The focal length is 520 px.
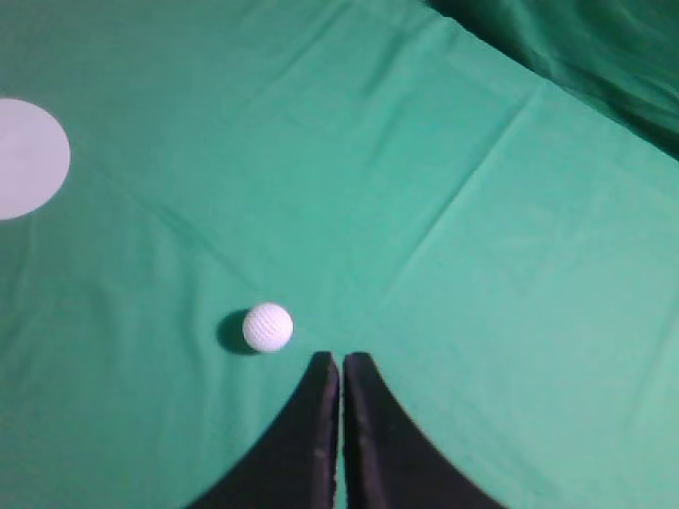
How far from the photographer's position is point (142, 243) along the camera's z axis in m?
0.480

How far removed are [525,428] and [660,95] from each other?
35.7 centimetres

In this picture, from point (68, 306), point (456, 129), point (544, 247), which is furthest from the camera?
point (456, 129)

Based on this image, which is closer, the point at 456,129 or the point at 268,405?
the point at 268,405

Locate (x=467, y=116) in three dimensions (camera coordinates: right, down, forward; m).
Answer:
(0.129, -0.124, 0.538)

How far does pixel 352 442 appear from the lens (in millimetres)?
87

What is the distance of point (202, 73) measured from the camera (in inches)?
21.40

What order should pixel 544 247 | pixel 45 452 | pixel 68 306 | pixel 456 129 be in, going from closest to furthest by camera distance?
pixel 45 452 → pixel 68 306 → pixel 544 247 → pixel 456 129

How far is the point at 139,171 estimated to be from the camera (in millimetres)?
504

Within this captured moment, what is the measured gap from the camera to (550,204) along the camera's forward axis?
50.9 cm

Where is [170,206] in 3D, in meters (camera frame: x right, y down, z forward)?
(-0.162, -0.028, 0.493)

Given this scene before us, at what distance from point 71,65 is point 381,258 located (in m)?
0.375

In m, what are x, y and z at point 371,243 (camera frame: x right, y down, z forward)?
(0.028, 0.007, 0.488)

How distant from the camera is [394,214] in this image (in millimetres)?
498

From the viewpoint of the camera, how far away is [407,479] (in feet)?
0.226

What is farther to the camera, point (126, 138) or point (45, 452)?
point (126, 138)

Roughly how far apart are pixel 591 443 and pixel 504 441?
0.073m

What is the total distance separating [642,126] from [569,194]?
0.394 ft

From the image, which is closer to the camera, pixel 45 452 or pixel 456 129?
pixel 45 452

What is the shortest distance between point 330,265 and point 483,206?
16.0 cm

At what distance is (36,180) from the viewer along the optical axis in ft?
1.612

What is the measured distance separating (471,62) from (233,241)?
316 mm

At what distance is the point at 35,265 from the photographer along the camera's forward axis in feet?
1.540
